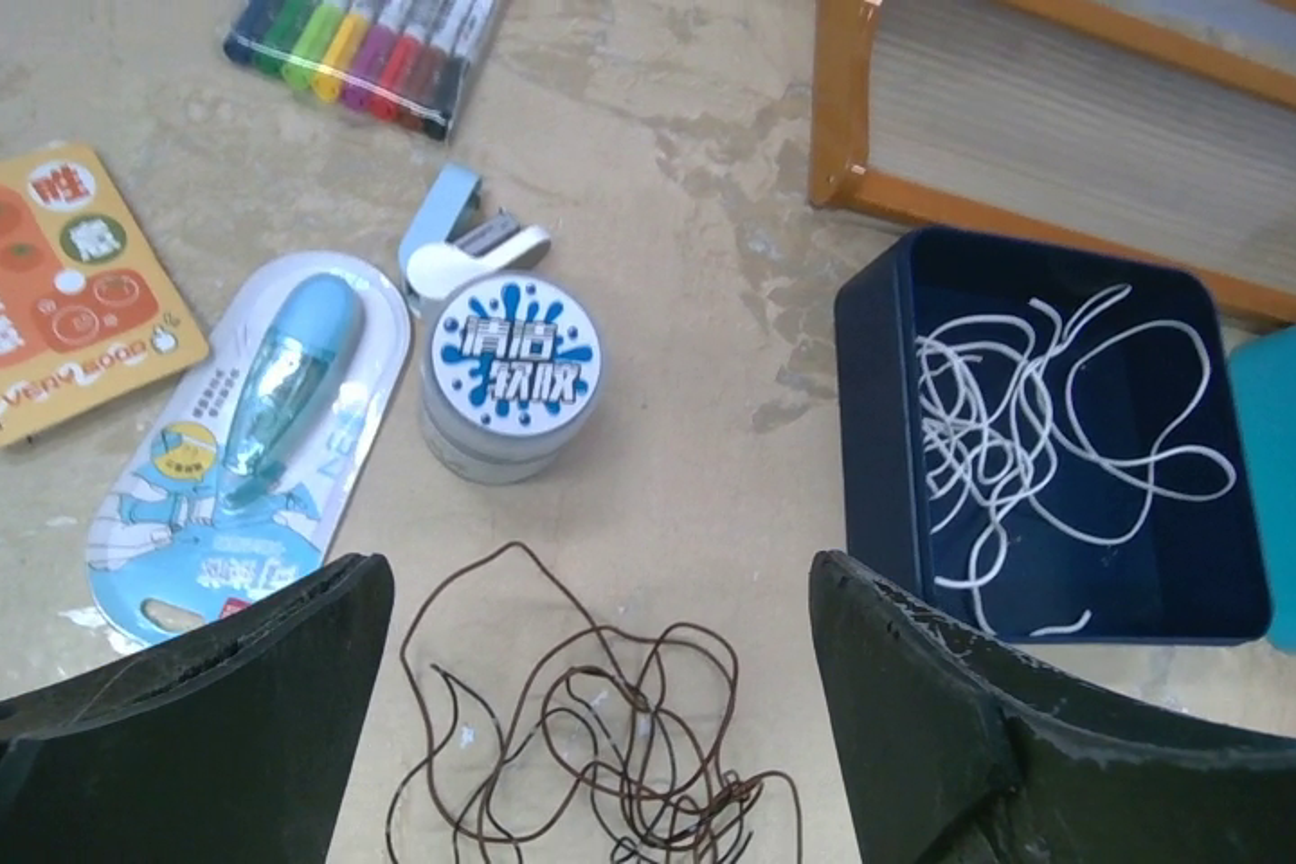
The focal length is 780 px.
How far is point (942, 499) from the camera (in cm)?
37.5
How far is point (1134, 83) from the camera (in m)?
0.497
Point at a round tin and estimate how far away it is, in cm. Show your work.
Position in the image: (512, 364)
Opposite edges: (423, 378), (600, 378)
Apparent span = 600 - 423 = 177 px
True span ≈ 6.0 cm
Depth = focal length × true span / apparent span = 780 × 6.0 / 177 = 26.4 cm
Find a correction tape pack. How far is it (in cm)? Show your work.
Position in the image: (220, 508)
Opposite edges: (172, 400), (342, 511)
Apparent span = √((342 - 172)² + (511 - 400)²) = 203 px
True span ≈ 7.7 cm
Depth = focal length × true span / apparent span = 780 × 7.7 / 203 = 29.6 cm
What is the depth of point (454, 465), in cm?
30.5
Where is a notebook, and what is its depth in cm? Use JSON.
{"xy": [13, 270], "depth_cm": 28.4}
